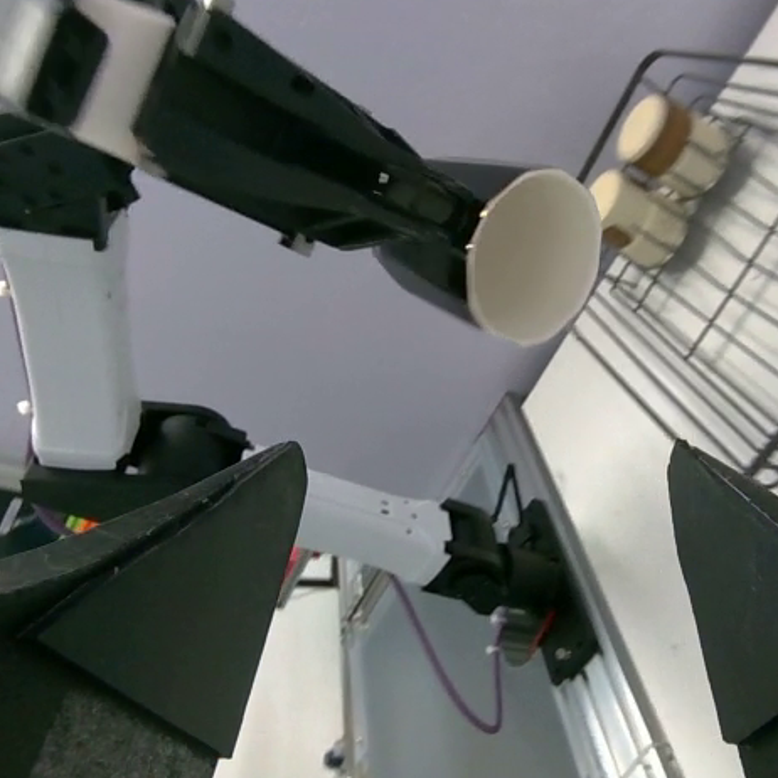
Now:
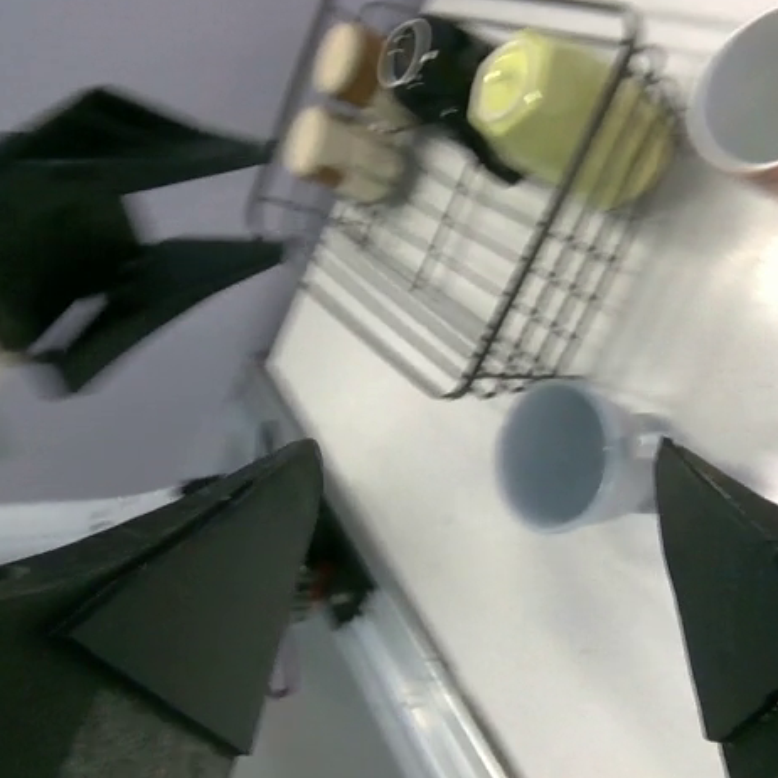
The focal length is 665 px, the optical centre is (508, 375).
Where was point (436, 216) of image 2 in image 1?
[723, 287]
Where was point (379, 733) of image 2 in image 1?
out of view
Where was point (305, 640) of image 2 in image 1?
[520, 682]
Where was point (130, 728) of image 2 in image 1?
on the gripper
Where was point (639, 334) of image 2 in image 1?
out of view
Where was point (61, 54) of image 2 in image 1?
[410, 120]
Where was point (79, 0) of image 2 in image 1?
[433, 77]
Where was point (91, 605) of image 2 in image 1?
on the gripper
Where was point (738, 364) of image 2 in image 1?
out of view
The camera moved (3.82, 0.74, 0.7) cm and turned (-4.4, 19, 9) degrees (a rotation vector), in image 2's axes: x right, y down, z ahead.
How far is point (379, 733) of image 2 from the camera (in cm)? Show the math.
In image 1: out of view, so can't triangulate
Estimated depth ≈ 58.5 cm
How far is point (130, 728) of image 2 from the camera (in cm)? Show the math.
In image 1: it moves with the camera, so can't triangulate
Estimated depth ≈ 7.6 cm
